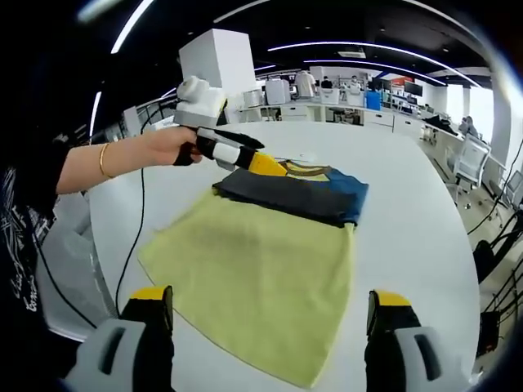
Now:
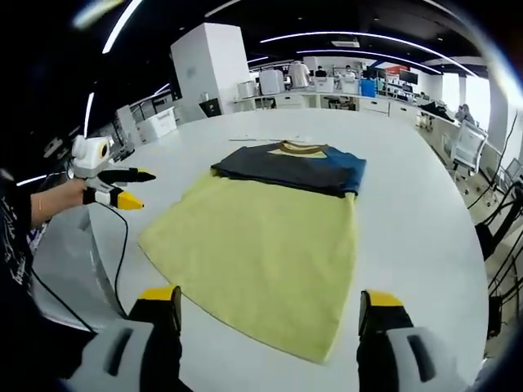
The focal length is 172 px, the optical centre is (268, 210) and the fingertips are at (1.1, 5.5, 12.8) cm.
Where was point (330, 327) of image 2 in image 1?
[319, 357]
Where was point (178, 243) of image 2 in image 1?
[177, 264]
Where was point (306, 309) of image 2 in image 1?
[298, 338]
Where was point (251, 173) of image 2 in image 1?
[251, 196]
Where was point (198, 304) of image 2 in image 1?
[194, 325]
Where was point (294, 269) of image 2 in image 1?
[289, 300]
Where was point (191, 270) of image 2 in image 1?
[189, 291]
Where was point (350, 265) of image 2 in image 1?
[345, 298]
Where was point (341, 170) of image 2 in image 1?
[342, 196]
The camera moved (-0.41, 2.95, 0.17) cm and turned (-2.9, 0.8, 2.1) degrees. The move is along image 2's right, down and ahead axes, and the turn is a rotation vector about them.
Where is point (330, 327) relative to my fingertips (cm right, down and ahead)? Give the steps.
Same point in image 1: (319, 357)
Lens distortion: too large to triangulate
Estimated depth ≈ 13.1 cm
Right of the camera ≈ 6.0 cm
Down from the camera ≈ 11.4 cm
Offset = (right, down, depth) - fingertips = (6.0, 11.4, 13.1) - (1.1, 5.5, 12.8) = (4.9, 5.9, 0.3) cm
Between the fingers? no
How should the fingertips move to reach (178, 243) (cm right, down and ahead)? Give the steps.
Same point in image 1: (177, 264)
Lens distortion: too large to triangulate
Estimated depth ≈ 24.6 cm
Right of the camera ≈ -14.5 cm
Down from the camera ≈ 5.4 cm
Offset = (right, down, depth) - fingertips = (-14.5, 5.4, 24.6) - (1.1, 5.5, 12.8) = (-15.6, -0.1, 11.8) cm
Between the fingers? no
